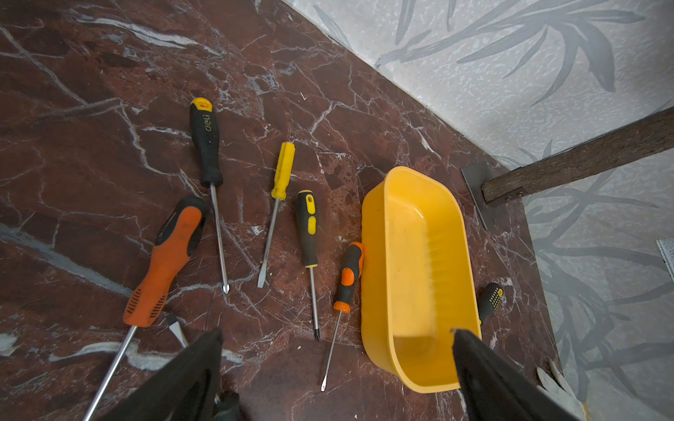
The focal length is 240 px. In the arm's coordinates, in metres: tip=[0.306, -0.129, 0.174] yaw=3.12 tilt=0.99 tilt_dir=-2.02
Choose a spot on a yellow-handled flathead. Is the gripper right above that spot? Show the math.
Yellow-handled flathead: pixel (283, 171)
Going straight down, the gripper lands at: (240, 326)
Gap right in the image ~ 0.020 m
Gap up in the image ~ 0.154 m
Image right, in the arm's axes = (cos(yaw), sin(yaw)) = (cos(3.12), sin(3.12)) = (-1.000, 0.022)
Image up, in the arm's axes = (-sin(yaw), cos(yaw)) = (-0.022, -1.000)
Move = gap right * image right + gap up * image up = 0.020 * (-1.000, 0.022) + 0.154 * (-0.022, -1.000) = (-0.023, -0.154) m
New position = tip + move = (0.306, -0.129) + (-0.023, -0.154) = (0.283, -0.283) m
Length of the move = sqrt((-0.023)**2 + (-0.154)**2) = 0.156 m
Lined up (within 0.02 m)? 0.156 >= 0.02, so no
